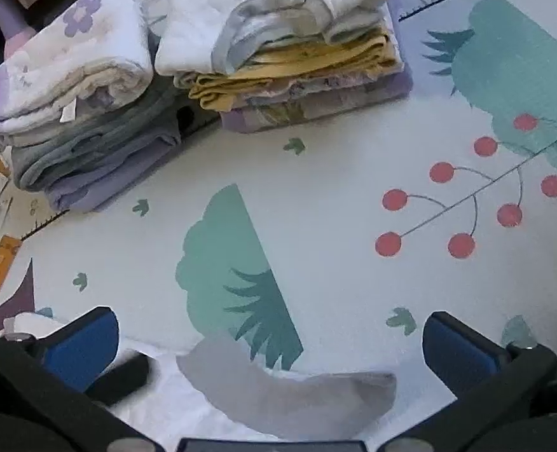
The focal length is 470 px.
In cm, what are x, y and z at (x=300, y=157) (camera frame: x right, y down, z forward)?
(2.3, -7.2, 49.1)

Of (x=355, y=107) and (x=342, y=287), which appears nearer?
(x=342, y=287)

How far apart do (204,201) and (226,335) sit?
0.518 ft

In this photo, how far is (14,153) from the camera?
513 mm

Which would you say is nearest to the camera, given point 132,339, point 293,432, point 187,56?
point 293,432

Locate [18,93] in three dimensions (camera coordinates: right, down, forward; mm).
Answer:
(-305, -152, 477)

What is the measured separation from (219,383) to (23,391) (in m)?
0.352

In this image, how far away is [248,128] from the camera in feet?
1.700

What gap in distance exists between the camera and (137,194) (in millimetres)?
553

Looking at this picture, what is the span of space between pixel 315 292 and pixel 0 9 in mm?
932

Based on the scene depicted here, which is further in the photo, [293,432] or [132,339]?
[132,339]

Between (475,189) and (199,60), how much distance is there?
27.5 cm

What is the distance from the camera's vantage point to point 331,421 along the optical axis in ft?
1.146

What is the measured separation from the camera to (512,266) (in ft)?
1.176

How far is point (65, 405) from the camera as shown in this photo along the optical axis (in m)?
0.067

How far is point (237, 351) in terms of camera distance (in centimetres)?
41.4

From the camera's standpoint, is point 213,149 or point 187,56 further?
point 213,149

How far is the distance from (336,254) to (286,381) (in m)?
0.122

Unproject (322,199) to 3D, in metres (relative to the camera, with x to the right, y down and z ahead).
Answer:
(0.043, -0.025, 0.457)

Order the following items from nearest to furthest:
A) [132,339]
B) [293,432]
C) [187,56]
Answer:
[293,432]
[187,56]
[132,339]

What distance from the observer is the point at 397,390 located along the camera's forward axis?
0.348m

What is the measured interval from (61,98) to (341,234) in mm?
329

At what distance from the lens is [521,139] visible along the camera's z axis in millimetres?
405
